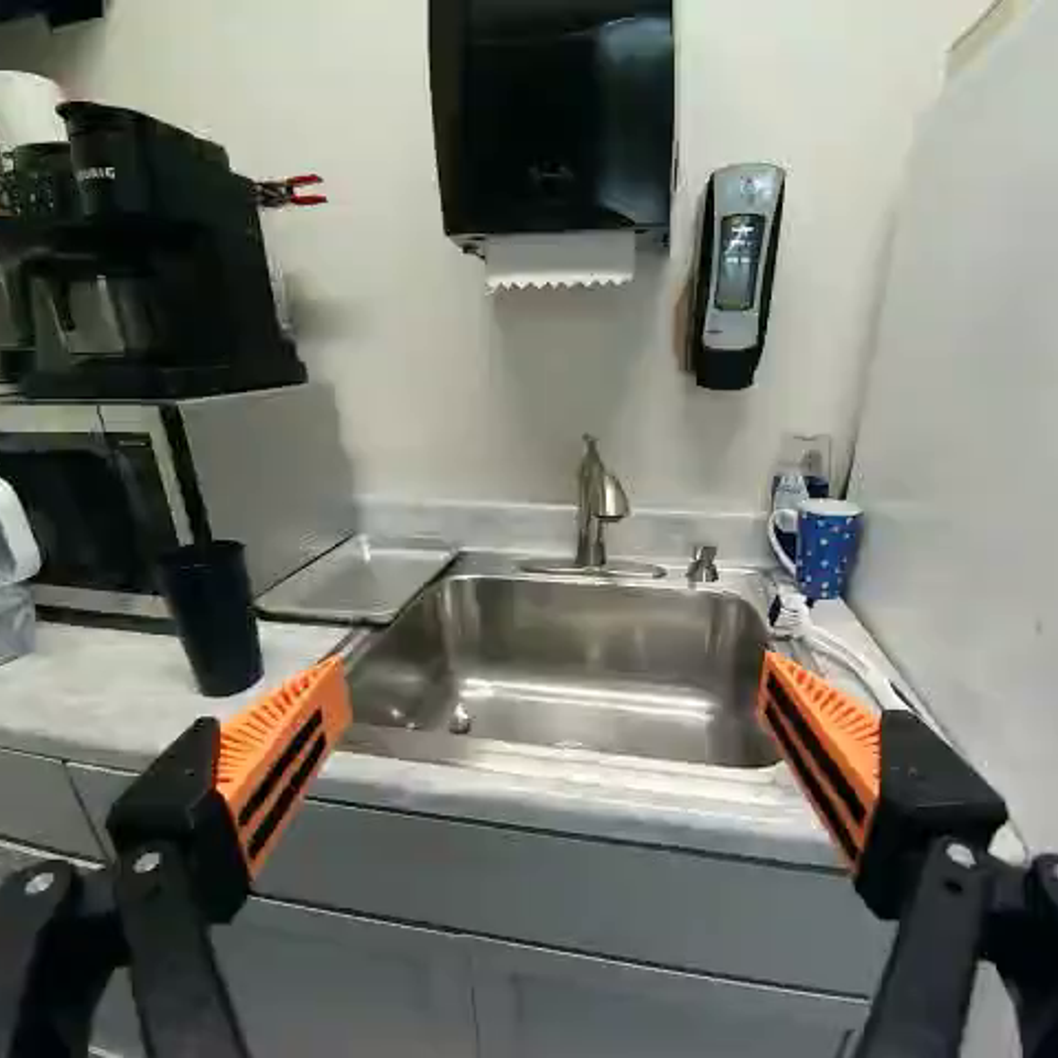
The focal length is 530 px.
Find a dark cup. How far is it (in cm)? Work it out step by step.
Pixel: (212, 620)
Edge pixels: (198, 544), (228, 695)
Apparent span = √((228 - 198)² + (695 - 544)²) = 154 px
Actual span ≈ 18.1 cm
Distance from the camera = focal length · actual span / apparent span = 530 · 18.1 / 154 = 62.3 cm
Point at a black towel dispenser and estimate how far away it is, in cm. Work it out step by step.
Pixel: (549, 111)
Edge pixels: (433, 117), (673, 117)
Apparent span = 673 - 433 = 240 px
Actual span ≈ 29.0 cm
Distance from the camera = focal length · actual span / apparent span = 530 · 29.0 / 240 = 64.0 cm
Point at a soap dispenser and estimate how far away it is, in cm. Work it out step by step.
Pixel: (735, 276)
Edge pixels: (695, 270), (771, 280)
Apparent span = √((771 - 695)² + (280 - 270)²) = 77 px
Actual span ≈ 10.9 cm
Distance from the camera = focal length · actual span / apparent span = 530 · 10.9 / 77 = 75.0 cm
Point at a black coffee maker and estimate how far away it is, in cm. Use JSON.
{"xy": [155, 243], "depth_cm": 68.8}
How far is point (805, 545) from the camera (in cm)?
80.5
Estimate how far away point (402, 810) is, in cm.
50.6
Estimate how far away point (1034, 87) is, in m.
0.451
